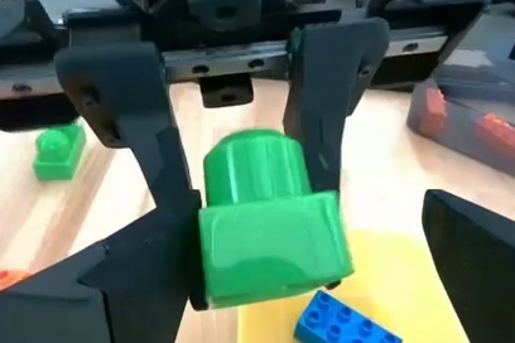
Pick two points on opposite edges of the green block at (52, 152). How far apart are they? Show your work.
Real size: about 3.8 cm
Edge pixels: (37, 152), (81, 152)
Size in pixels = 81 - 37 = 44 px
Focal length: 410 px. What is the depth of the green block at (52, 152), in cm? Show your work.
Distance = focal length * real size / size in pixels = 410 * 3.8 / 44 = 35.4 cm
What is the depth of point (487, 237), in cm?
7.8
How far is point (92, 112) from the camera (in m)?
0.129
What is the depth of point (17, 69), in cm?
13.2
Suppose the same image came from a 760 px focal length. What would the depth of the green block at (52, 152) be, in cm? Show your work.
Distance = focal length * real size / size in pixels = 760 * 3.8 / 44 = 65.6 cm
